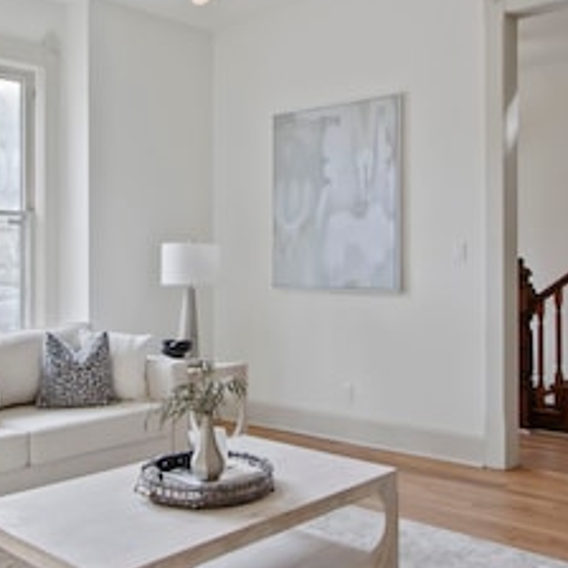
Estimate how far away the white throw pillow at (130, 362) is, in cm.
413.7
